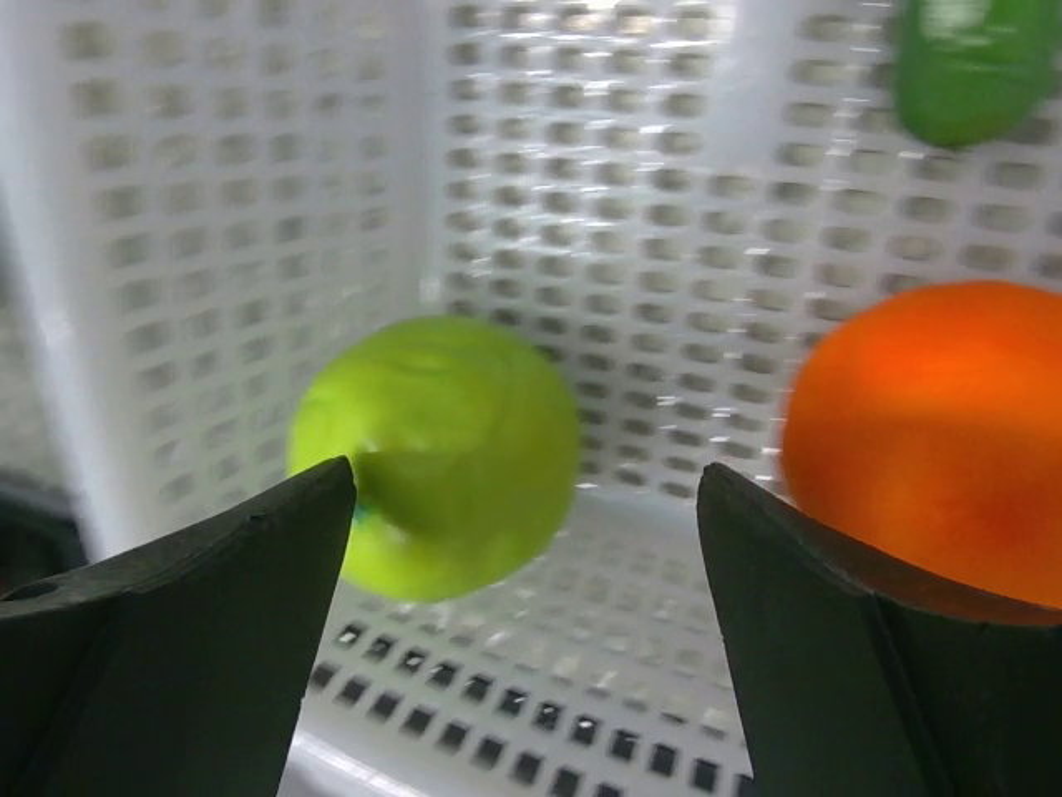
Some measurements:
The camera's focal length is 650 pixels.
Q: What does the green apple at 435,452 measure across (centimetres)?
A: Around 6.2 centimetres across.
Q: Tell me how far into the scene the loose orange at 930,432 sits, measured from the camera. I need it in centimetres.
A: Its depth is about 12.1 centimetres.
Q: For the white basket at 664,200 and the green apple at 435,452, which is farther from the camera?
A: The white basket is farther.
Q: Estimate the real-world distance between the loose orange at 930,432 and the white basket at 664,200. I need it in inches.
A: 3.7 inches
